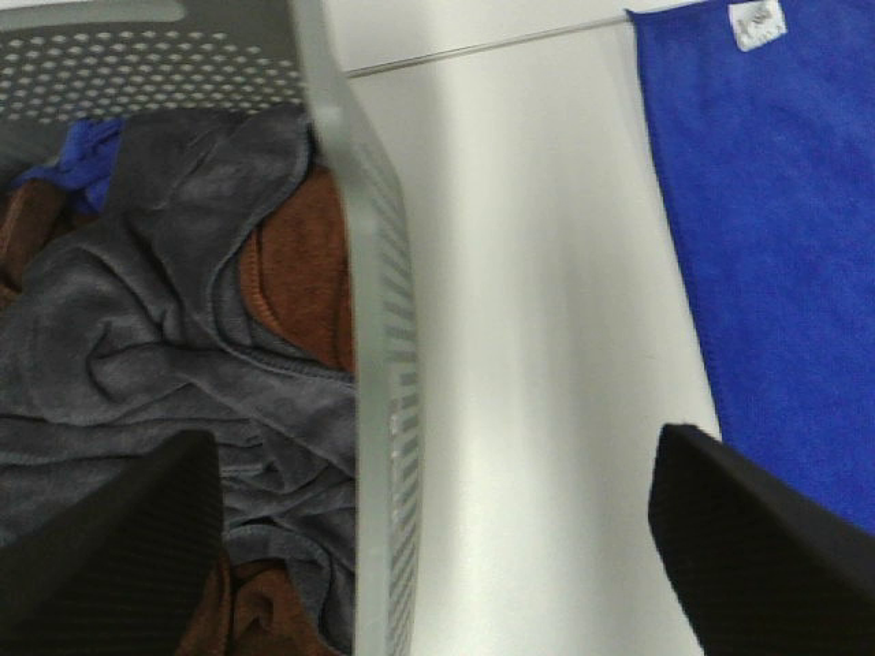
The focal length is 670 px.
What vertical correction in the tool frame aligns the tool tip with the grey perforated basket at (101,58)? Give it in millimeters.
Answer: 65mm up
In the approach direction, what's the distance between the fingertips and the grey perforated basket? Give it in millimeters.
Answer: 222mm
Say whether the towel at (763,130) is left of the gripper. Answer yes or no.
Answer: no
What two moves in the plane normal to the approach direction would put the TCP in line with the small white tag at (758,21)? Give it in millimeters.
Answer: 181mm right / 82mm up
